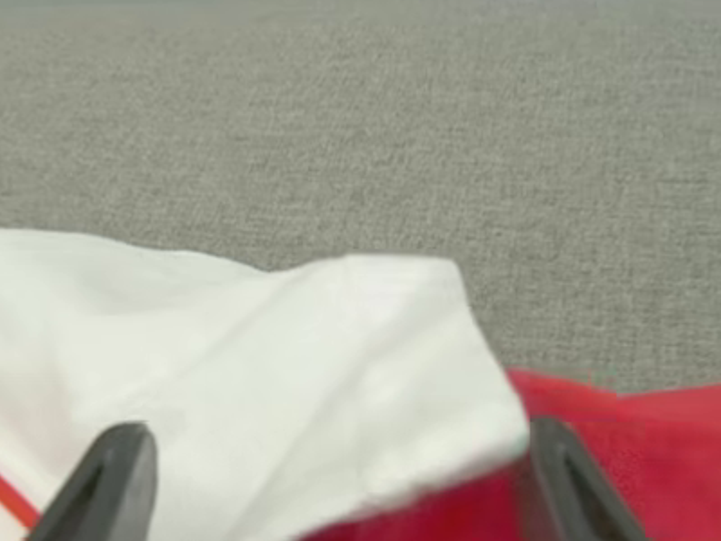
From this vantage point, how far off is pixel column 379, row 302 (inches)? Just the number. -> 5.2
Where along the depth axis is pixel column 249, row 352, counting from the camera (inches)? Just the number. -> 5.3
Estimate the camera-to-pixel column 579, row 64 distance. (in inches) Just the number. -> 10.9
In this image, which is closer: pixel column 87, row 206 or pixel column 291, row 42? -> pixel column 87, row 206
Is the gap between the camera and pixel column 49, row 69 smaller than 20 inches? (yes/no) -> Yes
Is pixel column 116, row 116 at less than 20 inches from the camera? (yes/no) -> Yes
